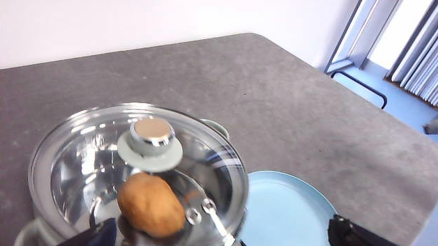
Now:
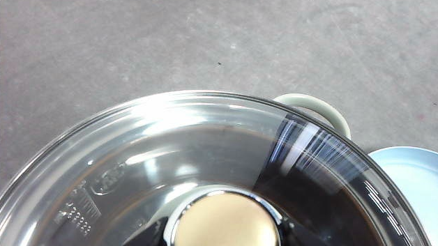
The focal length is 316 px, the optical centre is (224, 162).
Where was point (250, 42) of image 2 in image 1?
[199, 110]
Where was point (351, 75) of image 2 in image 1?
[259, 136]
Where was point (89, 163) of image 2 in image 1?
[98, 123]
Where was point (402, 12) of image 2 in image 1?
[299, 110]
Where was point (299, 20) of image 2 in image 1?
[233, 104]
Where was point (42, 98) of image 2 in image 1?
[61, 117]
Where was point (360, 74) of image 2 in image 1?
[265, 137]
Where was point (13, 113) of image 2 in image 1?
[41, 121]
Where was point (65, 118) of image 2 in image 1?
hidden
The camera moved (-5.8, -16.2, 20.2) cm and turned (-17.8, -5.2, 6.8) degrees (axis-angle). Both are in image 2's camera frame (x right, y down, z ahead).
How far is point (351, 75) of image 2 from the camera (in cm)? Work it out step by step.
Same point in image 1: (259, 136)
Lens distortion: small
With the camera's turn undone = (259, 136) rotated by (17.8, 5.2, -6.8) degrees = (283, 24)
Shift in x = 283 - 351 = -68 px
Pixels from centre = 283 - 224 = 59 px
Depth = (focal length * move right - pixels from centre * move ahead) / shift = (316 * (-5.8) - 59 * 20.2) / (-68) = (-1832.8 - 1191.8) / (-68) = -3024.6 / (-68) = 44.5 cm
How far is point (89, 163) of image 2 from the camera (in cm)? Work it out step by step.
Same point in image 1: (98, 123)
Lens distortion: small
With the camera's turn undone = (98, 123) rotated by (17.8, 5.2, -6.8) degrees = (111, 34)
Shift in y = 34 - 163 = -129 px
Pixels from centre = 34 - 162 = -128 px
Depth = (focal length * move down - pixels from centre * move ahead) / shift = (316 * (-16.2) - (-128) * 20.2) / (-129) = (-5119.2 - (-2585.6)) / (-129) = -2533.6 / (-129) = 19.6 cm
